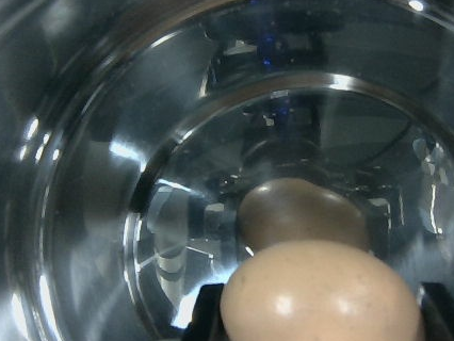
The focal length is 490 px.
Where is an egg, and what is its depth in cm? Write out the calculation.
Location: (318, 313)
Edge pixels: (222, 313), (419, 313)
Size in the image = 419 - 222 = 197 px
Real size: about 5.3 cm
Depth = focal length * real size / size in the image = 490 * 5.3 / 197 = 13.2 cm
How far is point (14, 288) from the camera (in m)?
0.152
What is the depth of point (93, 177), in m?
0.157
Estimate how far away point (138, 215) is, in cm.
16.8
